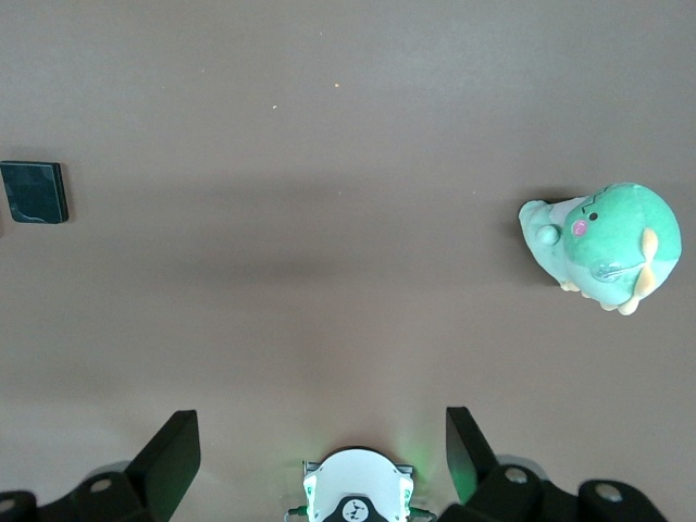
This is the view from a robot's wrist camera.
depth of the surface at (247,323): 25.1 inches
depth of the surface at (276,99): 20.9 inches
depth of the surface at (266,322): 25.0 inches
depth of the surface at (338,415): 27.0 inches
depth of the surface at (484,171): 21.6 inches
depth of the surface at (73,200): 23.1 inches
